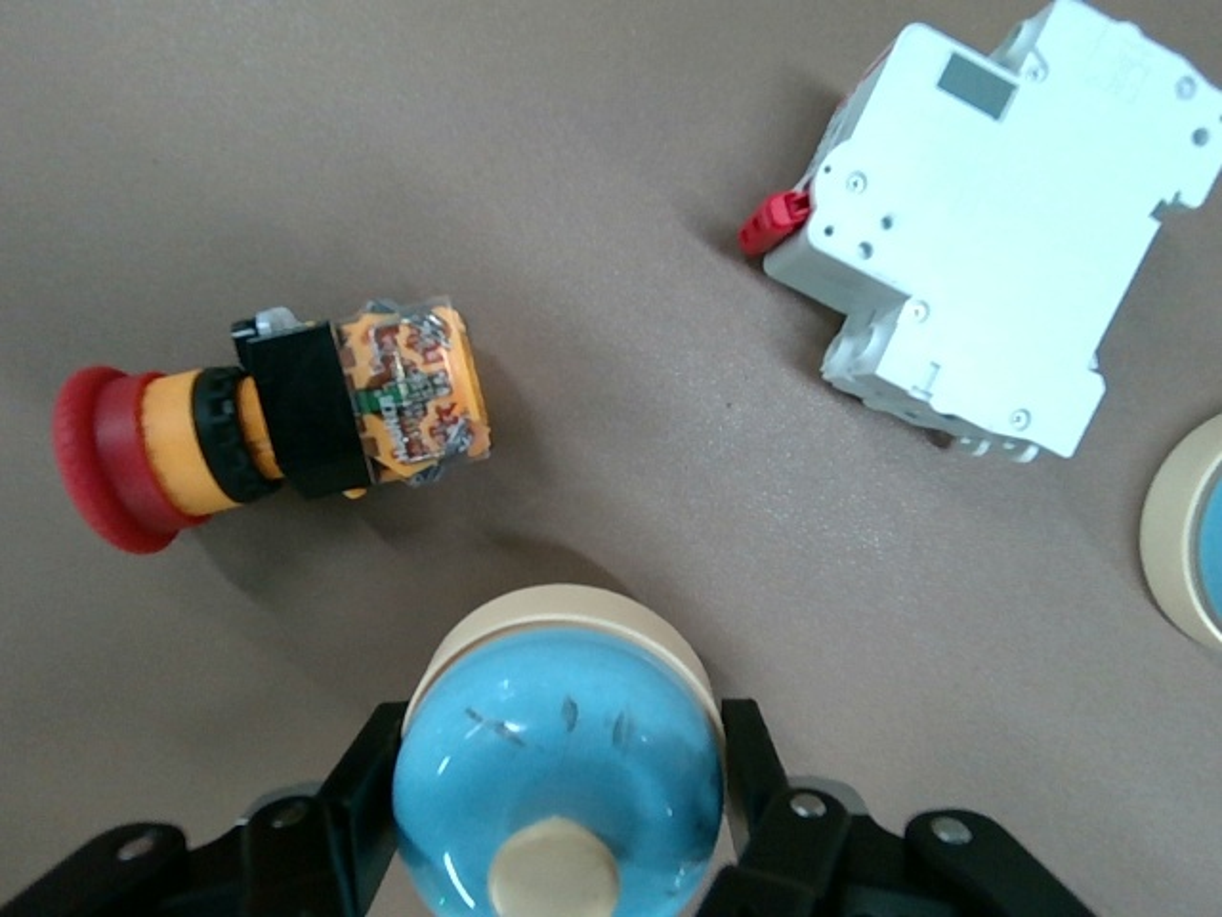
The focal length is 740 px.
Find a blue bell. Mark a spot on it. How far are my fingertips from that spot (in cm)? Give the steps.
Where the fingertips would meet: at (566, 730), depth ≈ 16.4 cm
Blue bell: at (558, 768), depth ≈ 11.5 cm
Forward = object depth − fingertip depth = 11.5 − 16.4 = -4.9 cm
Right of the fingertips ≈ 0.2 cm
Down from the fingertips ≈ -1.2 cm
Straight-line distance = √(forward² + right² + down²) = √((-4.9)² + 0.2² + (-1.2)²) = 5.0 cm
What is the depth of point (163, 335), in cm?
16.5
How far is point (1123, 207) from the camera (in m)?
0.14
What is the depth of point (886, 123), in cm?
13.4
